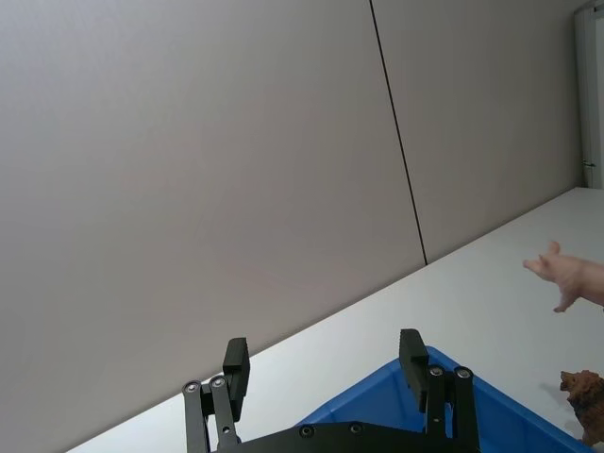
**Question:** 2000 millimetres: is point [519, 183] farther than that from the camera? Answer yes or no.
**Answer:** no

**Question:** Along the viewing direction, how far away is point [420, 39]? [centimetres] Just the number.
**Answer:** 60.2

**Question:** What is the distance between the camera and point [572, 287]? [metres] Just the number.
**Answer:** 0.283

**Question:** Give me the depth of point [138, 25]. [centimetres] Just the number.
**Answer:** 44.7

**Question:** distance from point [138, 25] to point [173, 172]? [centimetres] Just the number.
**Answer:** 18.1

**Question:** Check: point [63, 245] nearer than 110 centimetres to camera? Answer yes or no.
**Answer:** yes

